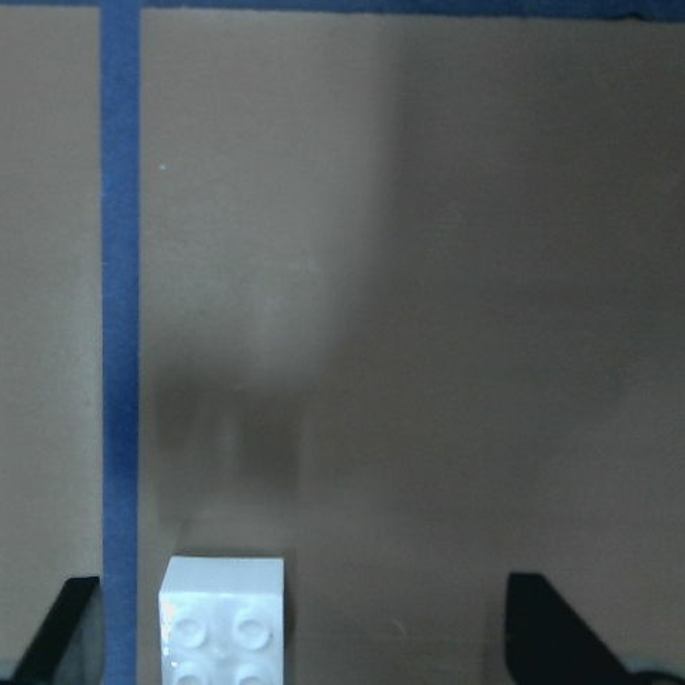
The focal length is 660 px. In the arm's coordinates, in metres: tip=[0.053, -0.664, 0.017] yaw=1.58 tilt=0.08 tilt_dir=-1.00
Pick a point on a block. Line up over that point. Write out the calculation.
Block: pixel (220, 622)
Spot straight below the gripper: (307, 535)
Gap right in the picture ≈ -0.022 m
Gap up in the picture ≈ -0.017 m
Picture right, in the arm's axes = (cos(yaw), sin(yaw)) = (cos(1.58), sin(1.58)) = (-0.009, 1.000)
Picture up, in the arm's axes = (-sin(yaw), cos(yaw)) = (-1.000, -0.009)
Move = gap right × picture right + gap up × picture up = -0.022 × (-0.009, 1.000) + (-0.017) × (-1.000, -0.009) = (0.017, -0.022) m
Target = tip + move = (0.053, -0.664) + (0.017, -0.022) = (0.070, -0.686) m
Length of the move = √(0.017² + (-0.022)²) = 0.028 m
Lined up before moving (within 0.02 m)? 0.028 ≥ 0.02, so no
